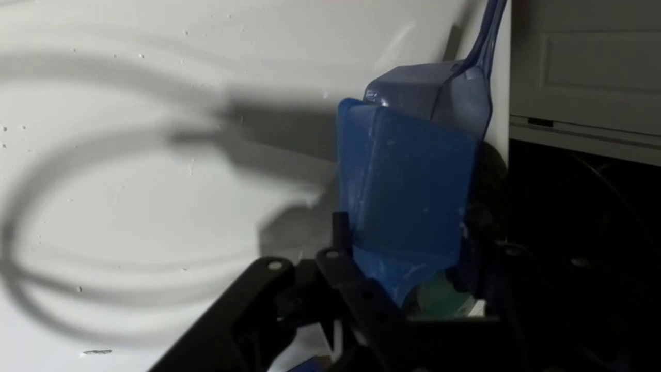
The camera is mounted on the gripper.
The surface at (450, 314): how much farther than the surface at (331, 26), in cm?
14.6 cm

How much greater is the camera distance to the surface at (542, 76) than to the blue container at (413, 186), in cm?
142.3 cm

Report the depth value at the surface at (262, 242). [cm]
24.8 cm

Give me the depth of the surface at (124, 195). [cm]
18.7 cm

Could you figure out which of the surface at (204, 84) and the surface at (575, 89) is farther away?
The surface at (575, 89)

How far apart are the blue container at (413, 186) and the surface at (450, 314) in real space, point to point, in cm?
28.0 cm

